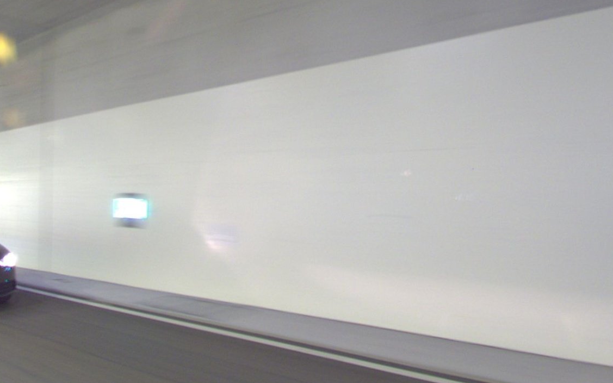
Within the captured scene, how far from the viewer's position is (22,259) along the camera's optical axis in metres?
10.9

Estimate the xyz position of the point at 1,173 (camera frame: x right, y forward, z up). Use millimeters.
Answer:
(-7027, 11591, 413)

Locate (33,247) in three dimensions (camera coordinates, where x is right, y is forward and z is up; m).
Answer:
(-5.69, 10.61, -1.15)

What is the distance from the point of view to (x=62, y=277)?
32.5ft

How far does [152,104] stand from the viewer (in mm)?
8552

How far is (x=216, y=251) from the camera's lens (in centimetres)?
761

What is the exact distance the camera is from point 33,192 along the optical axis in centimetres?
1069

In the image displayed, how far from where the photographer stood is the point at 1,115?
11.6m

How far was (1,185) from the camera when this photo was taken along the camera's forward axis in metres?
11.6

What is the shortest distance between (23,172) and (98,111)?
9.69ft

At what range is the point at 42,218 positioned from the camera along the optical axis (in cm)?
1045

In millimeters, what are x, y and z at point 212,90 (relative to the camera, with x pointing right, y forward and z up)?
(-1381, 7778, 1428)

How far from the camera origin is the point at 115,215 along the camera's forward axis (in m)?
9.02
